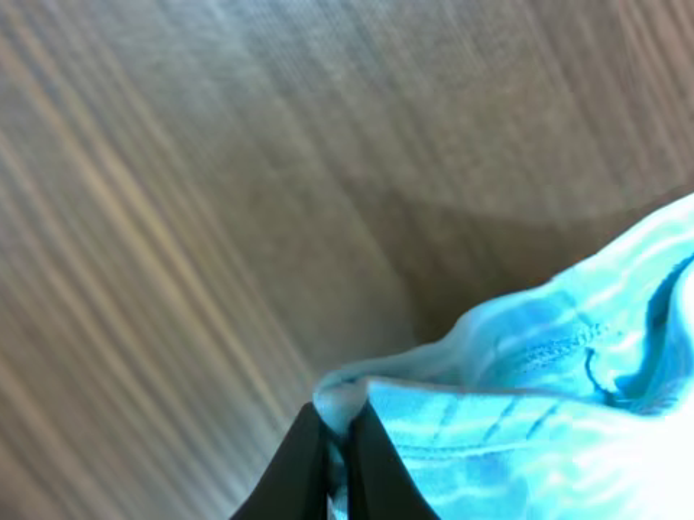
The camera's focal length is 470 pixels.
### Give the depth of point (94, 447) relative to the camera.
It's about 16.6 cm away.

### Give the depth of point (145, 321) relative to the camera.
It's about 15.0 cm away.

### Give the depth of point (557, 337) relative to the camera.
It's about 13.2 cm away.

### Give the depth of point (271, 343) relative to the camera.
It's about 15.0 cm away.

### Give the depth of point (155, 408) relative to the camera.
It's about 16.0 cm away.

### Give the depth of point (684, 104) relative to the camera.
It's about 12.4 cm away.

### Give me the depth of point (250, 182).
13.5 cm, roughly.

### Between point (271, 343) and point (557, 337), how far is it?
I get 8.5 cm.

